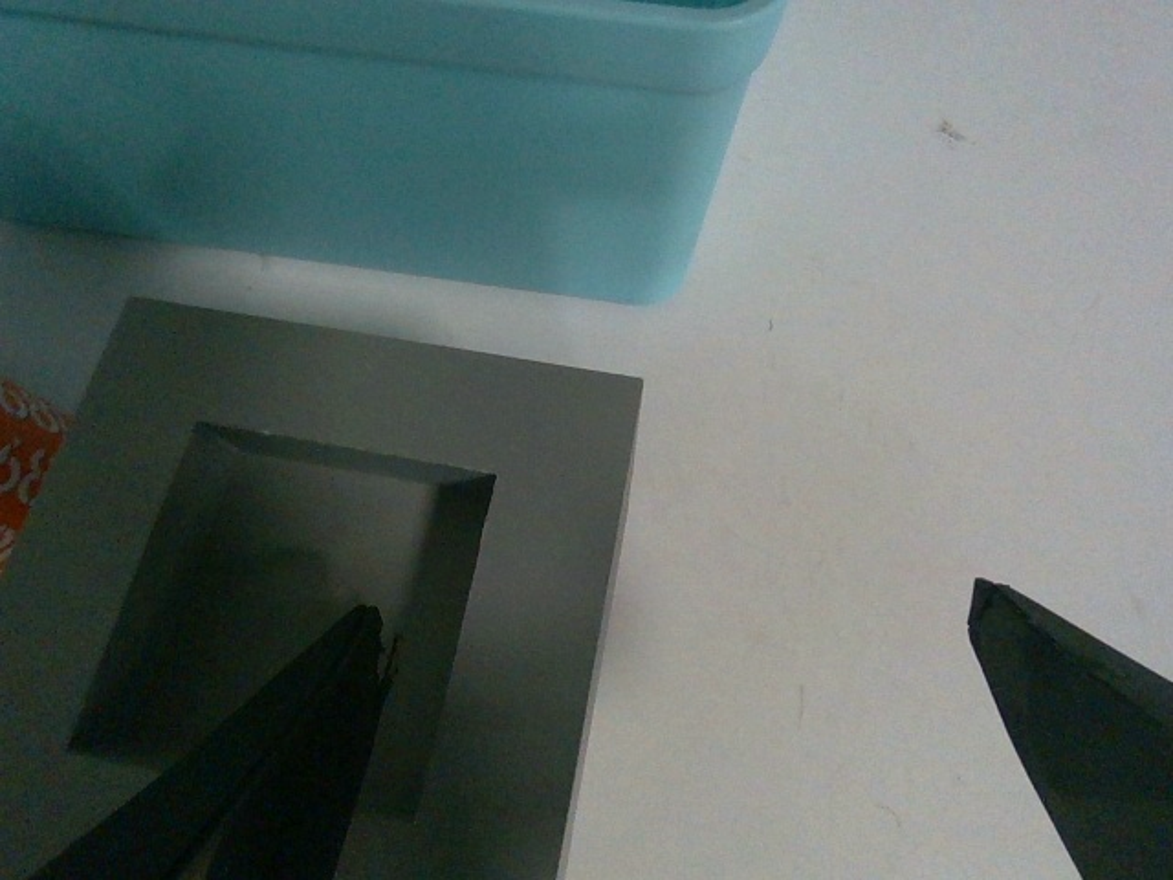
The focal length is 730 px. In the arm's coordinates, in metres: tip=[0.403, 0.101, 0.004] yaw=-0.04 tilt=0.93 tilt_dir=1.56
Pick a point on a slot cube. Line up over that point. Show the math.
Slot cube: at (532, 475)
Where the gripper would land: (624, 684)
Error right in the picture ≈ -0.017 m
Error up in the picture ≈ 0.022 m
Picture right, in the arm's axes = (cos(yaw), sin(yaw)) = (cos(-0.04), sin(-0.04)) = (0.999, -0.040)
Picture up, in the arm's axes = (-sin(yaw), cos(yaw)) = (0.040, 0.999)
Move = error right × picture right + error up × picture up = -0.017 × (0.999, -0.040) + 0.022 × (0.040, 0.999) = (-0.016, 0.023) m
Goal = tip + move = (0.403, 0.101) + (-0.016, 0.023) = (0.387, 0.124) m
Distance to move = √((-0.016)² + 0.023²) = 0.028 m
Lined up to begin with (within 0.02 m)? 0.028 ≥ 0.02, so no
